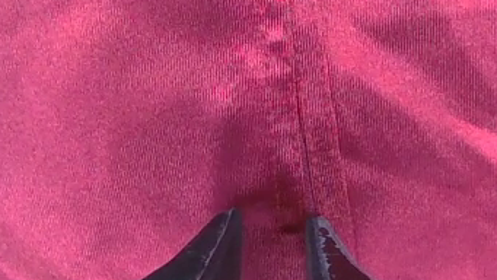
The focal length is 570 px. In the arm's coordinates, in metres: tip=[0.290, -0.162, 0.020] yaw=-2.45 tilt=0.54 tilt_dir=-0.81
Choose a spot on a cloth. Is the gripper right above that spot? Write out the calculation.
Cloth: at (435, 13)
Spot straight below the gripper: (274, 218)
Gap right in the image ≈ 0.040 m
Gap up in the image ≈ 0.056 m
Image right, in the arm's axes = (cos(yaw), sin(yaw)) = (cos(-2.45), sin(-2.45)) = (-0.770, -0.638)
Image up, in the arm's axes = (-sin(yaw), cos(yaw)) = (0.638, -0.770)
Move = gap right * image right + gap up * image up = 0.040 * (-0.770, -0.638) + 0.056 * (0.638, -0.770) = (0.005, -0.069) m
New position = tip + move = (0.290, -0.162) + (0.005, -0.069) = (0.295, -0.231) m
Distance to move = sqrt(0.005^2 + (-0.069)^2) = 0.069 m
Lined up (within 0.02 m)? 0.069 >= 0.02, so no
